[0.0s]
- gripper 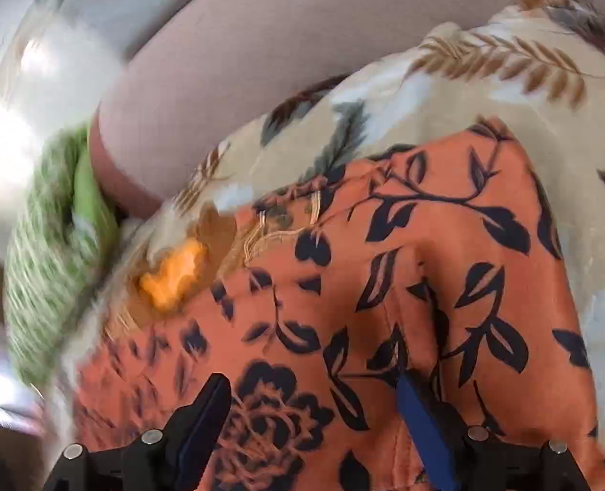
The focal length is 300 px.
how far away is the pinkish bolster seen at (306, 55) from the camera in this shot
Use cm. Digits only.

29.1

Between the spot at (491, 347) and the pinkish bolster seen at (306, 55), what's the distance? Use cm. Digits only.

33.4

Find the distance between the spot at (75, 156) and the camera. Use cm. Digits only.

45.0

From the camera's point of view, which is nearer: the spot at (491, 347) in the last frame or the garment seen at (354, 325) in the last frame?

spot at (491, 347) in the last frame

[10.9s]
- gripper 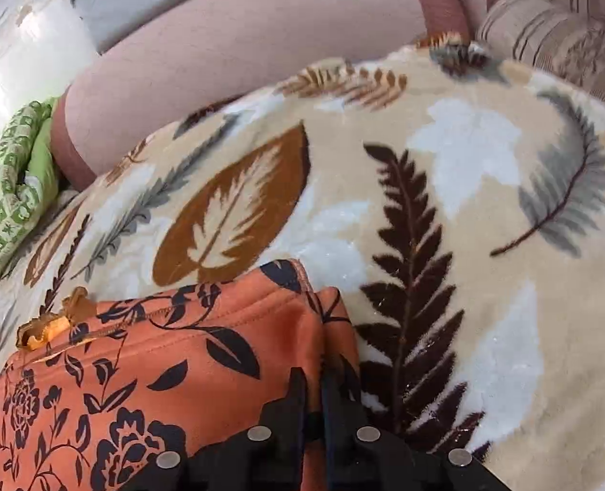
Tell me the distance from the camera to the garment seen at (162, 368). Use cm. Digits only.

12.8

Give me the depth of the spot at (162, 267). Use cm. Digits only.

20.5

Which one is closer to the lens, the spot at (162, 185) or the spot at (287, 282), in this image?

spot at (287, 282)

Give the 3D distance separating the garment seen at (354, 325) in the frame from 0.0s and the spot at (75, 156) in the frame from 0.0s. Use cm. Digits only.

62.6

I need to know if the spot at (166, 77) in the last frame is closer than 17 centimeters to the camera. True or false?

False

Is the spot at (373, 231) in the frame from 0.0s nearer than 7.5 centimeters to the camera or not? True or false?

False

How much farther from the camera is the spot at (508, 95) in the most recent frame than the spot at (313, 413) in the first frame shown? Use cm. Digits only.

10.8

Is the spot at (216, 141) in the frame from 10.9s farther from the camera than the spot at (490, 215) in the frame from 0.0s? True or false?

True

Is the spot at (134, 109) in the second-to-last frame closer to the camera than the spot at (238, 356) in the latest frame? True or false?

False

